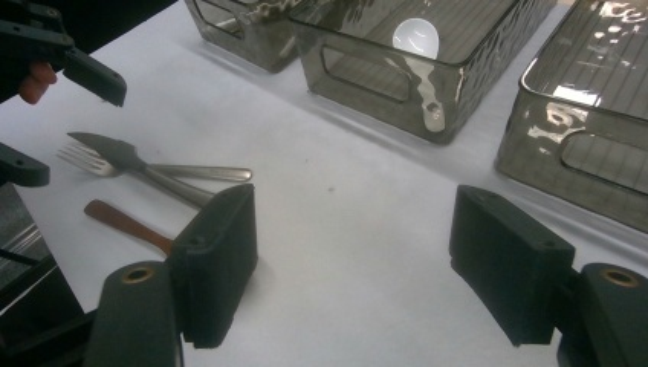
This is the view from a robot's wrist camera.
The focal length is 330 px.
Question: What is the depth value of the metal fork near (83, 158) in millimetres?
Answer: about 318 mm

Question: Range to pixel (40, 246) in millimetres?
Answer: about 1140 mm

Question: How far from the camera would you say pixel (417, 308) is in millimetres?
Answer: about 199 mm

